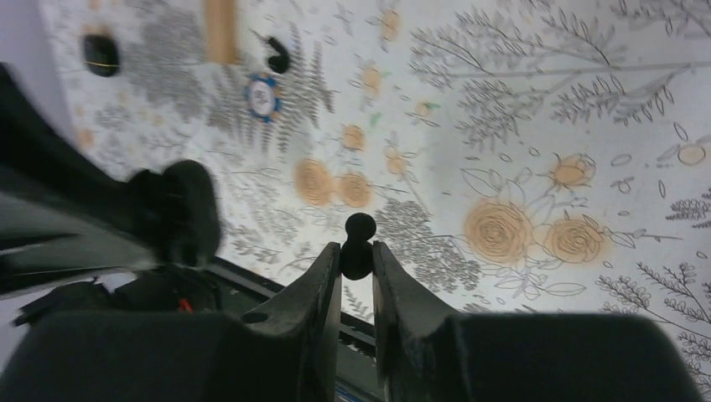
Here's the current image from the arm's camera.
Input: how far away is the point at <548, 135> from the point at <663, 311>
I need it in centimeters.
Output: 10.8
Input: how far away is the point at <185, 118> from the point at <636, 125>
I need it in centimeters.
Output: 37.0
Input: how far away is the point at <468, 137> from the point at <301, 258>
I need it in centimeters.
Output: 18.8
Input: Range to the point at <301, 258> in centimeters?
Output: 33.1
Input: Can you tell me whether the point at <636, 125> or the point at <468, 137> is closer to the camera?
Output: point at <636, 125>
Input: I'm checking: the point at <663, 311> further than 10 centimetres from the camera?
Output: Yes.
Input: what depth is the point at <548, 135> at
I need it in centimeters.
Output: 19.1
Input: Which is further off, the point at <185, 118> or the point at <424, 28>?
Output: point at <185, 118>
